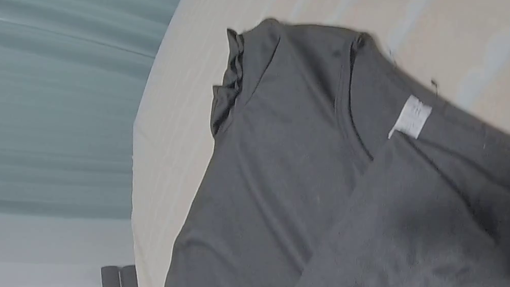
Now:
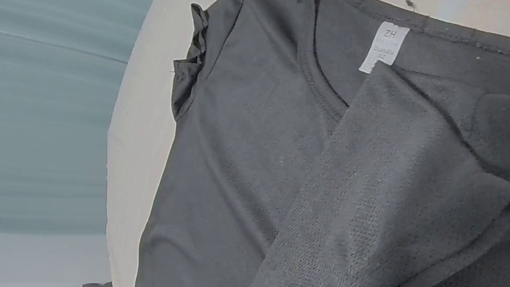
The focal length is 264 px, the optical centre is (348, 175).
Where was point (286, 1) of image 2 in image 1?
[322, 52]
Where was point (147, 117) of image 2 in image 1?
[180, 123]
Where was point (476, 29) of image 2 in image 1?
[485, 120]
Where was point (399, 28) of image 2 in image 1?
[423, 107]
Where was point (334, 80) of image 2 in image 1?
[367, 139]
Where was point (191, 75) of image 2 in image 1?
[229, 100]
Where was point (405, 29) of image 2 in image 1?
[428, 109]
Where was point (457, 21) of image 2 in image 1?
[471, 108]
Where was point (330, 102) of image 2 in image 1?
[362, 160]
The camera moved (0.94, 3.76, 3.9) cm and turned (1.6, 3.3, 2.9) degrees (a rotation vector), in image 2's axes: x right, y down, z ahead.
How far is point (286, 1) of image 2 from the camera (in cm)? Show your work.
In image 1: (322, 52)
Lens distortion: too large to triangulate
Depth by eye: about 19.1 cm
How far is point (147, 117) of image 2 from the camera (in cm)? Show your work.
In image 1: (180, 123)
Lens distortion: too large to triangulate
Depth by eye: about 45.0 cm
